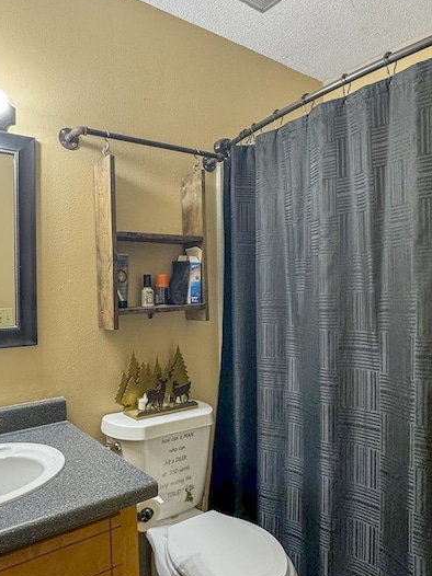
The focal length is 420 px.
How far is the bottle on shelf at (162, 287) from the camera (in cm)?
168.5
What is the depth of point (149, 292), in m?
1.647
